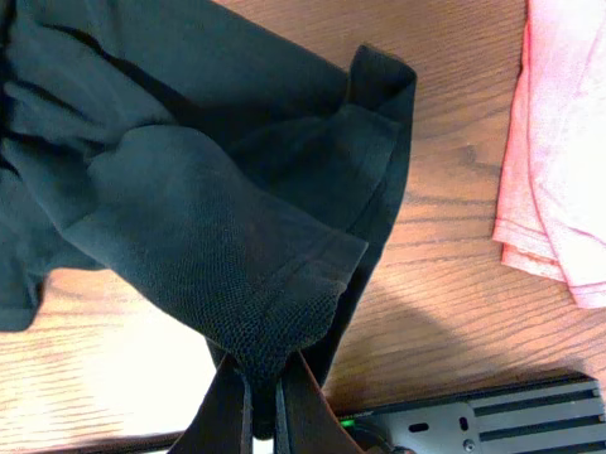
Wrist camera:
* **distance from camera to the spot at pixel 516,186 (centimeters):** 37
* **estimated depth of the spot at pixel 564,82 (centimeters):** 37
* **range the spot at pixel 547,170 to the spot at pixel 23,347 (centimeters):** 50
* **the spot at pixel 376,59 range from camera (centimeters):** 37
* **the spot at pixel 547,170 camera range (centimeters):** 37
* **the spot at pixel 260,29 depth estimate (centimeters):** 38
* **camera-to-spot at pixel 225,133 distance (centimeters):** 36
